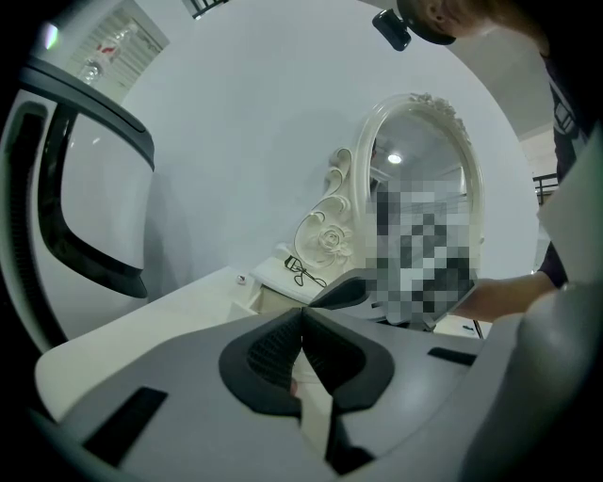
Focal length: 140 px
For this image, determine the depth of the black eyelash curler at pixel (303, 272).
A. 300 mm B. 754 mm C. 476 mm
A. 300 mm
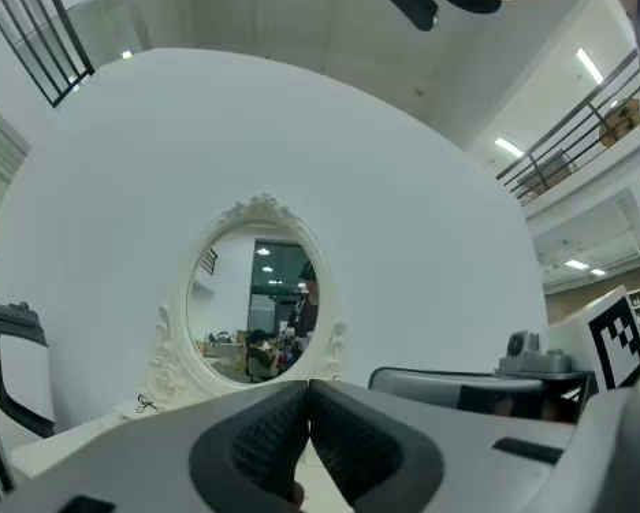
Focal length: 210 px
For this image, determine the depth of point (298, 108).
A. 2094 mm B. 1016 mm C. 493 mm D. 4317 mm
B. 1016 mm
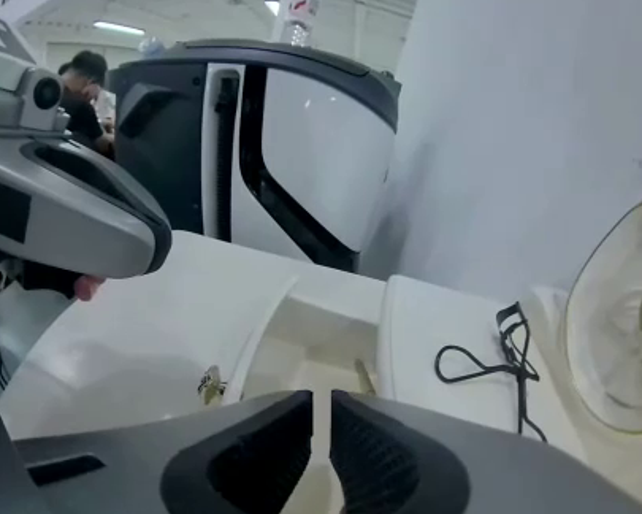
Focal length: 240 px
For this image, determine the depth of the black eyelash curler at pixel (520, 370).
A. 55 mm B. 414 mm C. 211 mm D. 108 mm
D. 108 mm
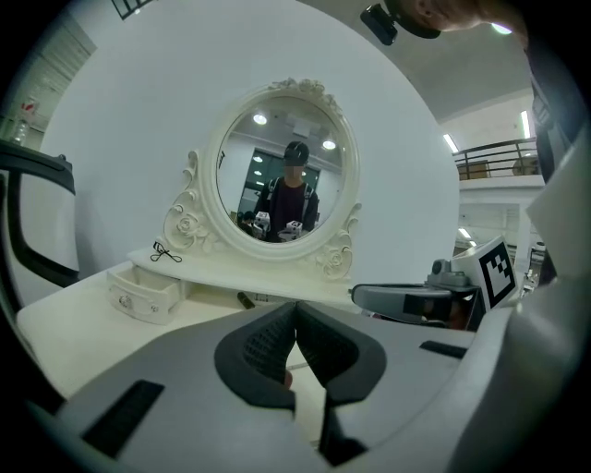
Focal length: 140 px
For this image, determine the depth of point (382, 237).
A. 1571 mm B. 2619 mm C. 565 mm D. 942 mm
C. 565 mm
